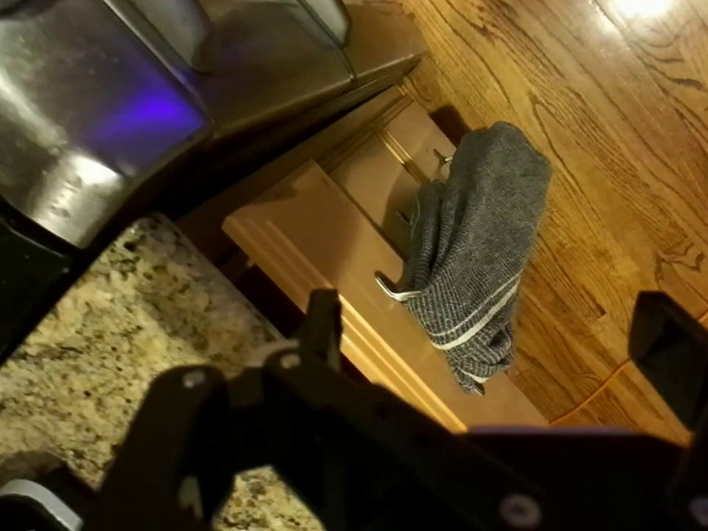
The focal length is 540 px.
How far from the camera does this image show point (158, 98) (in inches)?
11.87

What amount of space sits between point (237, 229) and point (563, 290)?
1.028m

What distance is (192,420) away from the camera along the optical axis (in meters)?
0.097

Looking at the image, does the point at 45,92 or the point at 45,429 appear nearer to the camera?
the point at 45,92

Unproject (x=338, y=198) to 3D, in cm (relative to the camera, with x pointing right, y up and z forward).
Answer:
(-1.2, 5.4, 43.8)

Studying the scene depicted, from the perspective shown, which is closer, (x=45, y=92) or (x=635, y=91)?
(x=45, y=92)

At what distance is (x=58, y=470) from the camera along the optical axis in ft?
1.319

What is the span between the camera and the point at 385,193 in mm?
641

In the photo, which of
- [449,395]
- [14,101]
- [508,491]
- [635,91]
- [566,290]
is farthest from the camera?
[566,290]

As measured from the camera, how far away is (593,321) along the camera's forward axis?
1208 millimetres

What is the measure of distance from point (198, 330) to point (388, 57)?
1.817 feet

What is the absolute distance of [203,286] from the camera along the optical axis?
31.0 cm

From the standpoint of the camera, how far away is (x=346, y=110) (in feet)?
2.503

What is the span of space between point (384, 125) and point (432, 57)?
387mm

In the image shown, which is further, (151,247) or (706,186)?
(706,186)

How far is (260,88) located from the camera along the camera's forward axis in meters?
0.401

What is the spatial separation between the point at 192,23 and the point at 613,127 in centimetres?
95.0

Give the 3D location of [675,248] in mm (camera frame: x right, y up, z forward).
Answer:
(671, 36, 1091)

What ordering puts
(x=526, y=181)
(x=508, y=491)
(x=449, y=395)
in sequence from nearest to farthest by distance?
1. (x=508, y=491)
2. (x=449, y=395)
3. (x=526, y=181)

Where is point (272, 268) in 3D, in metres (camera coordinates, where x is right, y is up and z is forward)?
(-0.050, -0.002, 0.341)

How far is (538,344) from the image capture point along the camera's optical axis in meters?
1.274

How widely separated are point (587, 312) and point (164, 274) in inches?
43.53

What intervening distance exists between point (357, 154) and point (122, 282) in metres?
0.392
